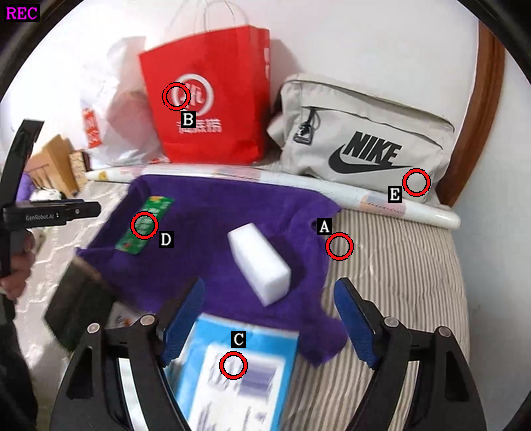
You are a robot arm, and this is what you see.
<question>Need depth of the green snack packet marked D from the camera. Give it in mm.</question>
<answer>295mm</answer>
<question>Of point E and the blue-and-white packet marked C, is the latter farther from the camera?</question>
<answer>No</answer>
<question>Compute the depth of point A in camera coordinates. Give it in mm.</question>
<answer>281mm</answer>
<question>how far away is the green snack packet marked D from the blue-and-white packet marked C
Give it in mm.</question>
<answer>265mm</answer>
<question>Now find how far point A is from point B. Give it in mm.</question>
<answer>383mm</answer>
